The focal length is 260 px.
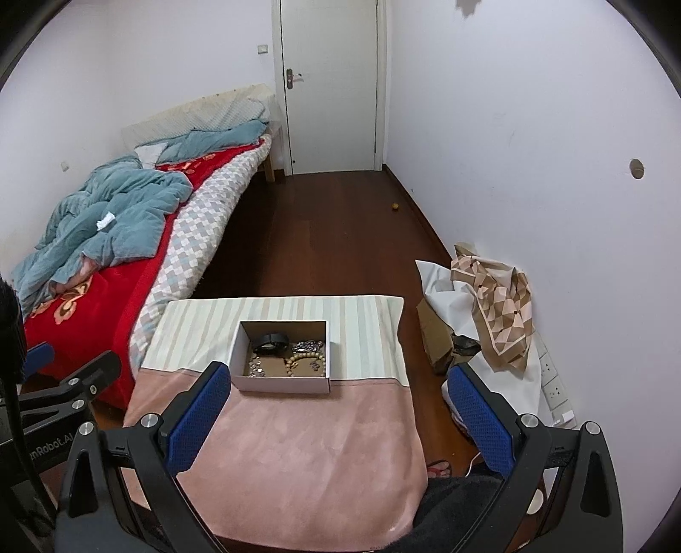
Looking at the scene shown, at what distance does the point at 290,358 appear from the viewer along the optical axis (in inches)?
19.91

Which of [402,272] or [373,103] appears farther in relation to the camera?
[373,103]

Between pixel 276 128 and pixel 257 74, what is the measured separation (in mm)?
553

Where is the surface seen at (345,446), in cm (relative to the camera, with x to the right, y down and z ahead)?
(1.1, 26.7, 38.7)

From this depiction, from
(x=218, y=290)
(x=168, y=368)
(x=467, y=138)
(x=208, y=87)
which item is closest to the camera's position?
(x=168, y=368)

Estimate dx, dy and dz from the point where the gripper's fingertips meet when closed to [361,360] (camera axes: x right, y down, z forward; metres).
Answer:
(0.045, 0.106, 0.379)

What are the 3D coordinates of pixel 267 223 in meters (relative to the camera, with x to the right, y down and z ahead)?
(-0.491, -0.451, 1.727)

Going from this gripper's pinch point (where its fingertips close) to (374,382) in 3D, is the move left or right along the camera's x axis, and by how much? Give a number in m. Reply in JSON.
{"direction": "right", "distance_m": 0.067}

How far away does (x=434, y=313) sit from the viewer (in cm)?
92.4

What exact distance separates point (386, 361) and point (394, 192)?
1846 millimetres

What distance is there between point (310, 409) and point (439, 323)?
614mm

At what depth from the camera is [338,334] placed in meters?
0.552

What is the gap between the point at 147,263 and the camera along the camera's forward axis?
25.83 inches

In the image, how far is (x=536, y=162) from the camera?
0.566 m

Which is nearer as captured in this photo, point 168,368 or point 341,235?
point 168,368

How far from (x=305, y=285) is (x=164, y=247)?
72.1cm

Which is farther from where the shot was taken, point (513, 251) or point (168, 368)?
point (513, 251)

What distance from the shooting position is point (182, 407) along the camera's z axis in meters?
0.073

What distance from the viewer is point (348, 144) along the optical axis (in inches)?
85.64

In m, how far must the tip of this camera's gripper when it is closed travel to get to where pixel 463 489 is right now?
0.368

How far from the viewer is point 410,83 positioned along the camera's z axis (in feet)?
4.395

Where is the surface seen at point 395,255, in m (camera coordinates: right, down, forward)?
(0.320, -0.190, 1.462)

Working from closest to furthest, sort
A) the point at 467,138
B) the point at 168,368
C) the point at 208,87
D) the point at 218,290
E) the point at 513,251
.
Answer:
1. the point at 168,368
2. the point at 513,251
3. the point at 467,138
4. the point at 218,290
5. the point at 208,87

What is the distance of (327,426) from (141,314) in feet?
1.757

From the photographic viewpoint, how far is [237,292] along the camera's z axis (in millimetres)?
1272

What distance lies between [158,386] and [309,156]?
2303 mm

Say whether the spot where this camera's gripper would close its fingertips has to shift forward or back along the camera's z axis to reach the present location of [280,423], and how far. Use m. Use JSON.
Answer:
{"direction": "forward", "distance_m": 0.286}
